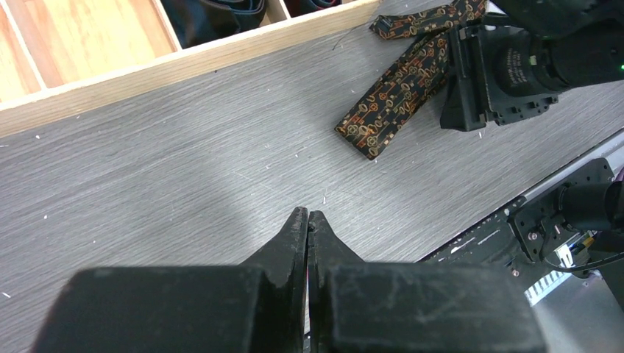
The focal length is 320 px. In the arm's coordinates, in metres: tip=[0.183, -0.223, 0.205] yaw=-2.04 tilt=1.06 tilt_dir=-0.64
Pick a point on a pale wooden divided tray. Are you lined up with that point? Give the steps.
Pale wooden divided tray: pixel (92, 51)
Spot straight below the gripper: (258, 224)
Error right in the picture ≈ -0.162 m
Error up in the picture ≈ 0.161 m
Picture right, in the arm's axes = (cos(yaw), sin(yaw)) = (cos(-2.04), sin(-2.04)) = (-0.452, -0.892)
Picture up, in the arm's axes = (-sin(yaw), cos(yaw)) = (0.892, -0.452)
Move = error right × picture right + error up × picture up = -0.162 × (-0.452, -0.892) + 0.161 × (0.892, -0.452) = (0.217, 0.072) m
Goal = tip + move = (0.183, -0.223) + (0.217, 0.072) = (0.400, -0.151) m
Length of the move = √(0.217² + 0.072²) = 0.229 m
Lined up (within 0.02 m)? 0.229 ≥ 0.02, so no
